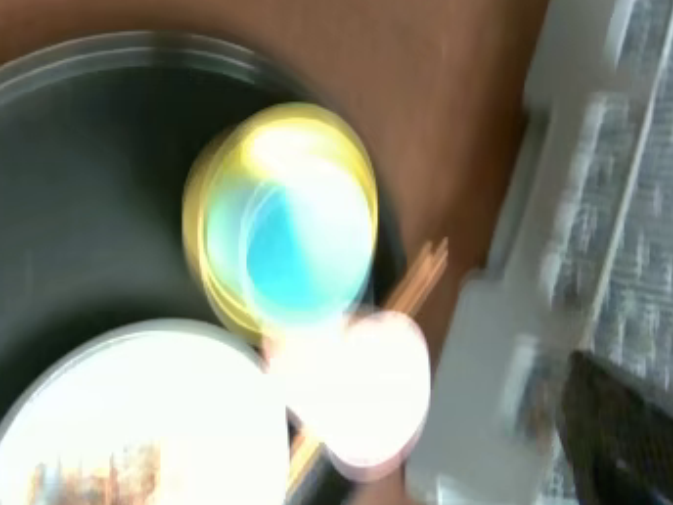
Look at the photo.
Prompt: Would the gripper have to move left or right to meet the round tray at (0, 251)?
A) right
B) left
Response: B

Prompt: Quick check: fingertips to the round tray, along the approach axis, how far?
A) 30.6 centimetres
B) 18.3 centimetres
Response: B

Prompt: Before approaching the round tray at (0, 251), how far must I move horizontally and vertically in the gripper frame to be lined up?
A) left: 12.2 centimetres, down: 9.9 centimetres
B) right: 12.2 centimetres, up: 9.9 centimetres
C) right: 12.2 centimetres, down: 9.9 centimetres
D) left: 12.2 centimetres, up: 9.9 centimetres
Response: A

